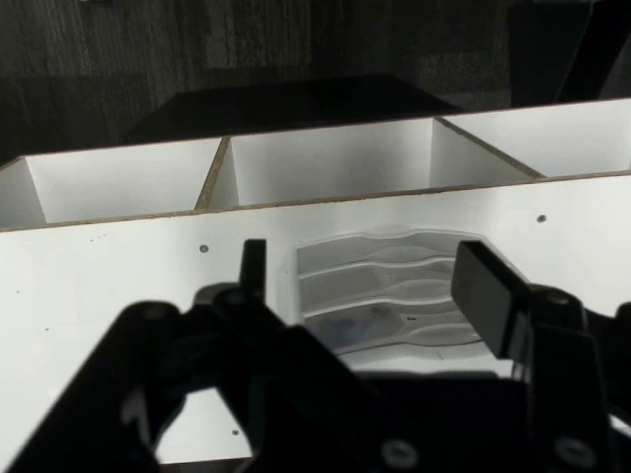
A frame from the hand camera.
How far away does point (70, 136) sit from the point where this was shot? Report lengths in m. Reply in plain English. I'd estimate 1.143 m.
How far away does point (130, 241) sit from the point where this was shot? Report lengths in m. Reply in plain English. I'd estimate 0.411 m.
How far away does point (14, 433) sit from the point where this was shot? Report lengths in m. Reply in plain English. I'd estimate 0.486 m.
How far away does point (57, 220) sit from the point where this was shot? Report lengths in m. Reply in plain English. I'd estimate 0.694 m.
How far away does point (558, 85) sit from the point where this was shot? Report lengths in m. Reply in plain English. I'd estimate 0.985 m.
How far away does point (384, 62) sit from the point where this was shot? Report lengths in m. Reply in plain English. I'd estimate 1.135 m.
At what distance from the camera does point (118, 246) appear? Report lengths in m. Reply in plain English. The depth is 0.412 m.
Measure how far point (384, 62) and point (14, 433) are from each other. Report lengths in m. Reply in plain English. Looks like 1.011 m.
